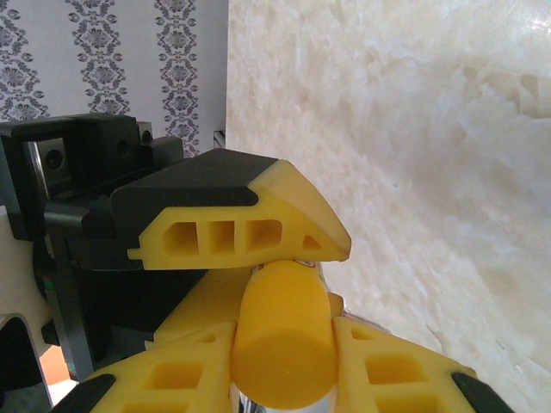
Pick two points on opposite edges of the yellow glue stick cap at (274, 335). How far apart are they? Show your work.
Real span ≈ 2.3 cm
Edges: (236, 335), (332, 335)
Span in the image = 332 - 236 = 96 px
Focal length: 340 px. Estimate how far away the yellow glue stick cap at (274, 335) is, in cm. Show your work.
Distance = focal length × real span / span in the image = 340 × 2.3 / 96 = 8.1 cm
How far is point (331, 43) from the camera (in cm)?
32.9
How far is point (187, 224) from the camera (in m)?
0.10
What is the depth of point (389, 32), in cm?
26.3
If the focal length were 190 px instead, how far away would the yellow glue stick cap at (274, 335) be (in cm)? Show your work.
Distance = focal length × real span / span in the image = 190 × 2.3 / 96 = 4.6 cm
